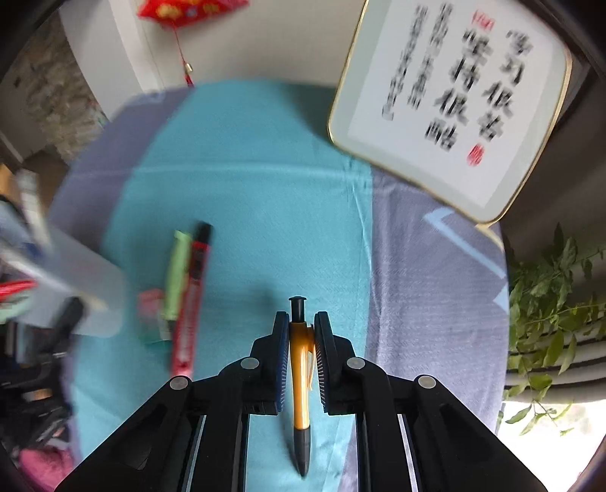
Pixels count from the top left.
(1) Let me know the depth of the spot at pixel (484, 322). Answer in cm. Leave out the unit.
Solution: 15.0
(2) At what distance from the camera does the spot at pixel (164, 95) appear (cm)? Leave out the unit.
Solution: 26.1
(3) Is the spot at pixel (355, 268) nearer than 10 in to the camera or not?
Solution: Yep
